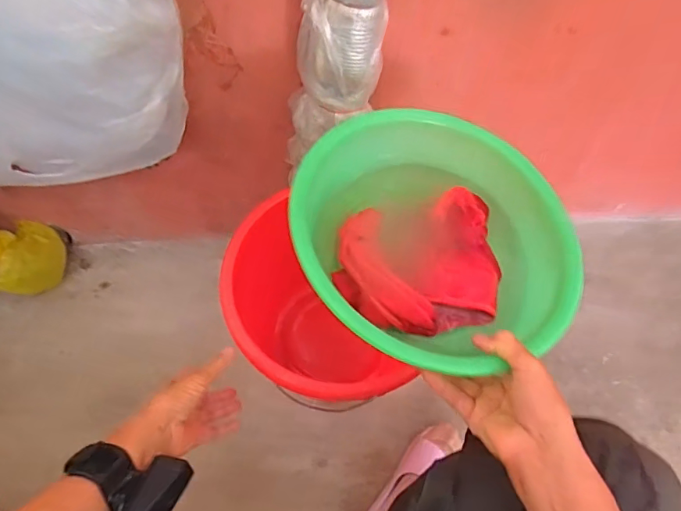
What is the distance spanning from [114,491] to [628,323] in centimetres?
94.6

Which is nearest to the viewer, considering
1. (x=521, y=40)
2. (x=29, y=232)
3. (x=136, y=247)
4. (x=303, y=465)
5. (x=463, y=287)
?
(x=463, y=287)

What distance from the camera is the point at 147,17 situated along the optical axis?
0.46 metres

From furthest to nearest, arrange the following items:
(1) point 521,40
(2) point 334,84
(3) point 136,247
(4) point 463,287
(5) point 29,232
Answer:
1. (3) point 136,247
2. (5) point 29,232
3. (1) point 521,40
4. (2) point 334,84
5. (4) point 463,287

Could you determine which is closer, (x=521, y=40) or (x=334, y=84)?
(x=334, y=84)

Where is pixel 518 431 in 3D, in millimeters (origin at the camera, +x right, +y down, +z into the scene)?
(134, 132, 343)

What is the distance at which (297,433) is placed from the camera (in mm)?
763

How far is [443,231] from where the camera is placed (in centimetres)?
49.3

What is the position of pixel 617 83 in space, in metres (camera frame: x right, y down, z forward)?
(0.465, -0.288, 0.767)

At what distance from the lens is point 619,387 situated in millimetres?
842

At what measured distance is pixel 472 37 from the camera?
638 millimetres

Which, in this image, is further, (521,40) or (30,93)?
(521,40)

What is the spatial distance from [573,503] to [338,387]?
0.944ft

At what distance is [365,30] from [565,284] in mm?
348

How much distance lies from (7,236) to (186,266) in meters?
0.29

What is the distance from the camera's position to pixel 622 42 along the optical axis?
71.8 centimetres

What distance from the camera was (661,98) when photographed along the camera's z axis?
845 mm

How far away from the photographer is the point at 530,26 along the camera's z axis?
2.116ft

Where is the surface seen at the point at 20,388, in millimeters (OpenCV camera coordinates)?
(-514, 214, 733)

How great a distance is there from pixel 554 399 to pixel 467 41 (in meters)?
0.51

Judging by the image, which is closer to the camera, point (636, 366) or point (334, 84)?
point (334, 84)

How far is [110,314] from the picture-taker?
824 millimetres

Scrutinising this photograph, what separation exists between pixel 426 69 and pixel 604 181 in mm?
530
